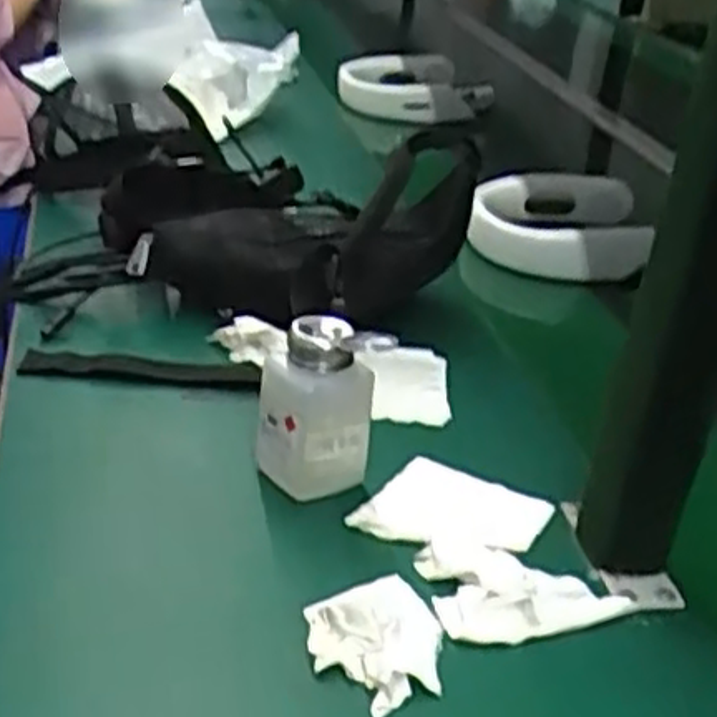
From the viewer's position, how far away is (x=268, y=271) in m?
0.824

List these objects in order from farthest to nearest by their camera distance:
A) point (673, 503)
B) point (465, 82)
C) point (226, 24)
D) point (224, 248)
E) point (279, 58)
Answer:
point (226, 24) > point (465, 82) > point (279, 58) > point (224, 248) > point (673, 503)

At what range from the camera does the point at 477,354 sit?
84.8 centimetres

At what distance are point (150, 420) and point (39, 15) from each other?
4.800ft

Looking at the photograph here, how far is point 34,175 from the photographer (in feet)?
3.763

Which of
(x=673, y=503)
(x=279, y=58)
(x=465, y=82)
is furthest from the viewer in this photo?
(x=465, y=82)

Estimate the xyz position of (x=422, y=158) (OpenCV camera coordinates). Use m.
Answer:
(0.051, -0.158, 0.864)

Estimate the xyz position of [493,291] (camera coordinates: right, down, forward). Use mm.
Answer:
(134, -66, 1066)

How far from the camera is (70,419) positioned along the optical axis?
716mm

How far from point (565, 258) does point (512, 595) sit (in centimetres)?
55.7

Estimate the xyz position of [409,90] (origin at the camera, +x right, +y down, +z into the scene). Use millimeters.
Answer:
(74, -391, 1602)

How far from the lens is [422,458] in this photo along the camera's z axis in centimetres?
69.6

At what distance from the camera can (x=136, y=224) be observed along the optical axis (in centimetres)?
87.8

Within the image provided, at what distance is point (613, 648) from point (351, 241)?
1.323 ft

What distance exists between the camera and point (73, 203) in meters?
1.102

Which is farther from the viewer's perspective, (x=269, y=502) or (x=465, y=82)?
(x=465, y=82)

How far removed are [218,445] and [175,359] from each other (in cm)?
12.8

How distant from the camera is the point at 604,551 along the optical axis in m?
0.619

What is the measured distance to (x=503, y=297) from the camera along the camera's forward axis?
106.7 cm

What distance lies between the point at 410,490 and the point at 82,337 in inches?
12.46

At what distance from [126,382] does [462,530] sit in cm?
27.4

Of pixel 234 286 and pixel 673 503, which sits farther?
pixel 234 286
